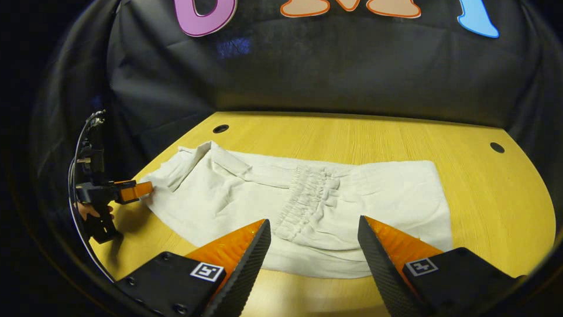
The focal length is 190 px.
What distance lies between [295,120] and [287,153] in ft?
0.646

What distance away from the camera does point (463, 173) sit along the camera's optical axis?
0.257 meters

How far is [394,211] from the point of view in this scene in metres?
0.225

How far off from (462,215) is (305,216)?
10.73 inches

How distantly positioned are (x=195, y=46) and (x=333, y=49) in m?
0.459

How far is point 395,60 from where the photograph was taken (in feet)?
1.191

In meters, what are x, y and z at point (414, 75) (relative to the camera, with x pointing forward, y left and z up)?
(0.370, -0.359, 0.256)

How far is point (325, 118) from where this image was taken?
0.592 metres

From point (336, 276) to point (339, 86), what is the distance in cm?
53.0

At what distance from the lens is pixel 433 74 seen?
33.6 cm

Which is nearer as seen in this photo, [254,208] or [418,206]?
[418,206]

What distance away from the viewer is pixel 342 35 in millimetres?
366

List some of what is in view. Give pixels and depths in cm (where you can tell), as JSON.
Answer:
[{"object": "wooden table", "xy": [480, 204]}, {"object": "gathered waistband", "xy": [307, 195], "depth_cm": 26.8}]

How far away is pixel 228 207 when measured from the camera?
1.056 ft

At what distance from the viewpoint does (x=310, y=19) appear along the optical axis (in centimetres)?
34.9

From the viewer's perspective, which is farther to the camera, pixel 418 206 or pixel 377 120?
pixel 377 120

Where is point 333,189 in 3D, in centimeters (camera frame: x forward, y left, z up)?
(29.3, -8.4, -5.8)

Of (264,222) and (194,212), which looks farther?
(194,212)
